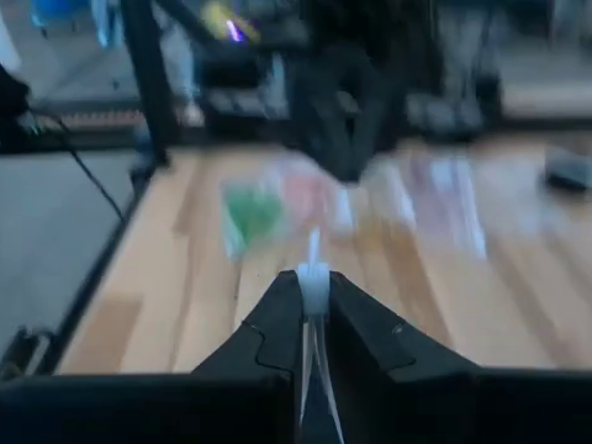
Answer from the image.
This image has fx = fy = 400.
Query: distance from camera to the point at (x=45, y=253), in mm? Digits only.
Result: 1721
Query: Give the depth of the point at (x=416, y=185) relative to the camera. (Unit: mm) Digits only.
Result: 521
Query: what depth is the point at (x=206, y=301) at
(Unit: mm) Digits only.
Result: 384
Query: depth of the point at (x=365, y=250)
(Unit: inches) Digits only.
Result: 17.1
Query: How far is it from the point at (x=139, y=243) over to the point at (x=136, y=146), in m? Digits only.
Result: 0.245
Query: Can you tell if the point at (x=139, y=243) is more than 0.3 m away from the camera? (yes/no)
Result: Yes.
